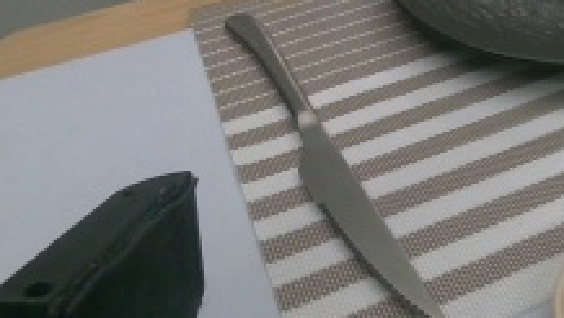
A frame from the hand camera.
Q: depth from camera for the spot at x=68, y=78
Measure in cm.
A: 34.0 cm
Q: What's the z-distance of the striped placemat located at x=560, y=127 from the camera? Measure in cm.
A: 23.7 cm
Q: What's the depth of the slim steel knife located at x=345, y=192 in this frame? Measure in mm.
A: 234 mm
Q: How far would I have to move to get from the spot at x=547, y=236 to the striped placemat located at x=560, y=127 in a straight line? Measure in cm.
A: 6.2 cm
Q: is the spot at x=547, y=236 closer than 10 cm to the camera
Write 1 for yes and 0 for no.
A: 0
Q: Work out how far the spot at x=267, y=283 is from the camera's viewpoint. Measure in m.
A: 0.216 m
